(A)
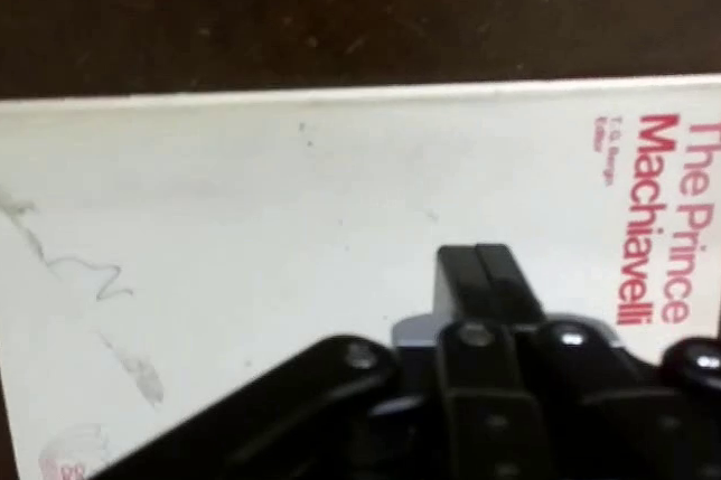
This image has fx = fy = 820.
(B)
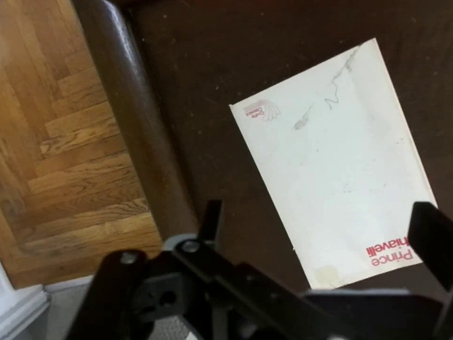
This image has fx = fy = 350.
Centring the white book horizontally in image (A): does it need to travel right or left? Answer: Right.
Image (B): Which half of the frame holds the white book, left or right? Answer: Right.
